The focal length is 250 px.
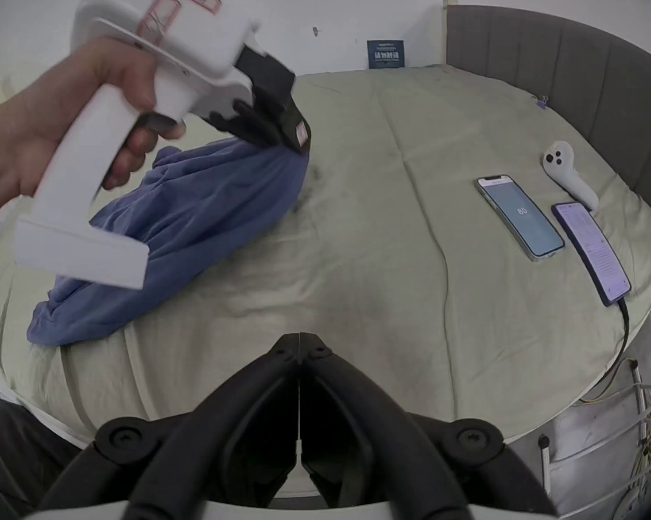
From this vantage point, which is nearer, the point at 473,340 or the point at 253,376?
the point at 253,376

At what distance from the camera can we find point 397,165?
34.0 cm

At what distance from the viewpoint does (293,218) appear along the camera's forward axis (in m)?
0.288

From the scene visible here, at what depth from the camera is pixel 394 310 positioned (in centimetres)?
21.3

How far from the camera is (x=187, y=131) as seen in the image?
51.7 centimetres

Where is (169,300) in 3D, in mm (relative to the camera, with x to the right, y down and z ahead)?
(-162, 47, 230)

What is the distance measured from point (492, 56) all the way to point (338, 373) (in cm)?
101.2

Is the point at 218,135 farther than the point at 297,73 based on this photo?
No

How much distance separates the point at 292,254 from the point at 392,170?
0.623 ft

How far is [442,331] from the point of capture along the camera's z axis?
19.7cm

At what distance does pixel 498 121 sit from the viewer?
405mm

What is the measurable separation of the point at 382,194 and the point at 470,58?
0.889 metres

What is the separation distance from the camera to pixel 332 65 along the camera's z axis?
890 millimetres

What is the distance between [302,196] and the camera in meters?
0.312

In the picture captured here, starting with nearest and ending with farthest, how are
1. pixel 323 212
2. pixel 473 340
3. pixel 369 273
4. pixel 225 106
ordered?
pixel 225 106
pixel 473 340
pixel 369 273
pixel 323 212

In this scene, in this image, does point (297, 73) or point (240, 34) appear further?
point (297, 73)

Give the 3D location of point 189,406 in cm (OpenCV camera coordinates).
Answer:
(-10.7, 12.6, 16.7)

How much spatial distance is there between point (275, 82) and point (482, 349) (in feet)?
0.892

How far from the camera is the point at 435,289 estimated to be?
0.221 metres

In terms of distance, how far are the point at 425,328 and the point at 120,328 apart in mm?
306

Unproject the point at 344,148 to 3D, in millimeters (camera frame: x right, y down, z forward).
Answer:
(34, -179, 377)

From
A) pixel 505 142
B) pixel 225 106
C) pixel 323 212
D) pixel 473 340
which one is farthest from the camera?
pixel 505 142

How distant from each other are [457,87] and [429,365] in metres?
0.744
